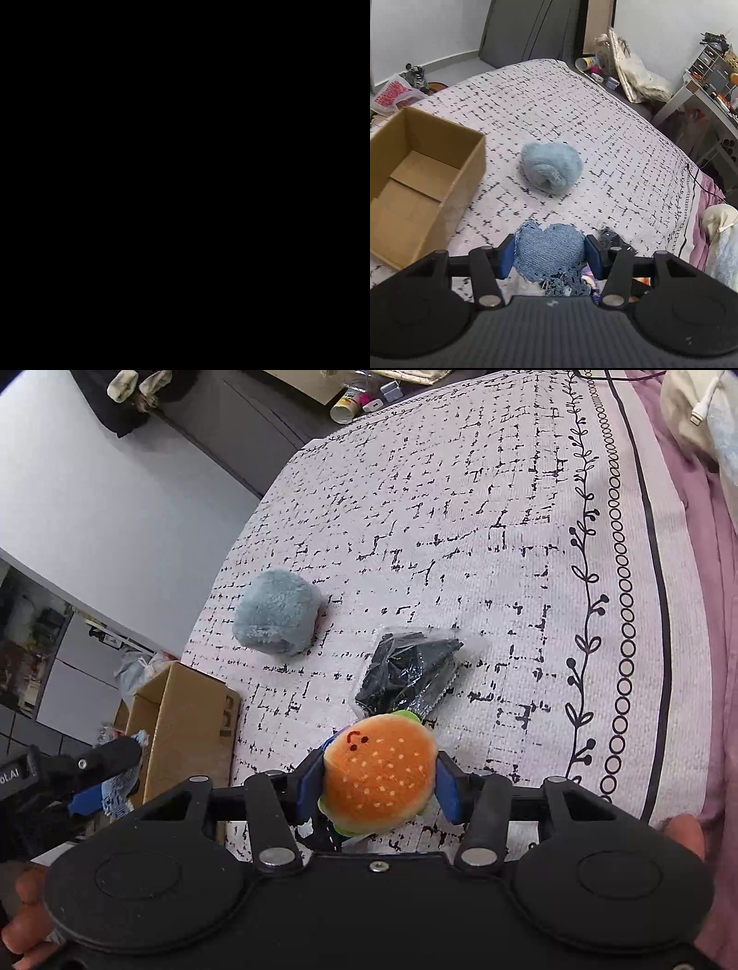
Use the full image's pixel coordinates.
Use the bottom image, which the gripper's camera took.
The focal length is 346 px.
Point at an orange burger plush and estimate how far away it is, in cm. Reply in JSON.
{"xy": [381, 778], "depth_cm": 11.4}
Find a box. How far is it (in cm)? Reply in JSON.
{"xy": [184, 725], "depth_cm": 31.5}
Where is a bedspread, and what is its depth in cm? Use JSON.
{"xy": [462, 531], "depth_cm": 26.2}
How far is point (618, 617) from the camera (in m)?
0.175
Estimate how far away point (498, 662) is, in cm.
20.9
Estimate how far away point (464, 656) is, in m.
0.224
